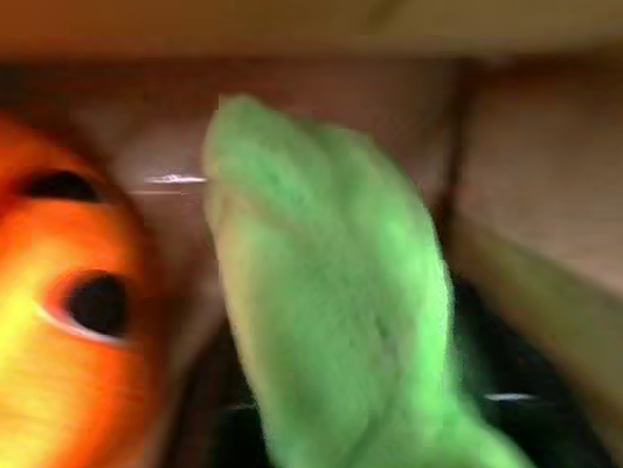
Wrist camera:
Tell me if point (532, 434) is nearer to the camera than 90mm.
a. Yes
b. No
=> a
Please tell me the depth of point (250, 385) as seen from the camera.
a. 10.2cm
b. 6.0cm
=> b
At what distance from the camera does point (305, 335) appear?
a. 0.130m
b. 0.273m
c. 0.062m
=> c
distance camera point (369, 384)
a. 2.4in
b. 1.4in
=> a
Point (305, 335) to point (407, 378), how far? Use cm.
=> 1.5cm
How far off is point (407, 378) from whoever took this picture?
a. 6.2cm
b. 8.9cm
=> a
